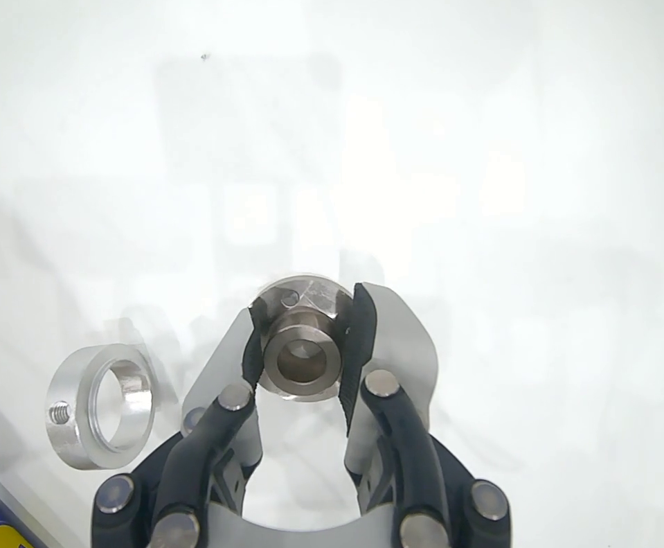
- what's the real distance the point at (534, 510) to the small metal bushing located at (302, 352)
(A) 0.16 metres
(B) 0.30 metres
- A
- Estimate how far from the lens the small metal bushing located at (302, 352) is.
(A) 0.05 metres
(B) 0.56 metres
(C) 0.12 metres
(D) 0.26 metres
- C
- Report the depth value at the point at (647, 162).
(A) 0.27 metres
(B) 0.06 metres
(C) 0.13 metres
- C
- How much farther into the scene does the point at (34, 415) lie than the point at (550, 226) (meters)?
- 0.02 metres
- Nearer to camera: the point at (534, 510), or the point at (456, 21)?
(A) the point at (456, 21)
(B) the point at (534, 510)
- A
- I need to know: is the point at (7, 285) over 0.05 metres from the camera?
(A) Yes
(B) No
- A
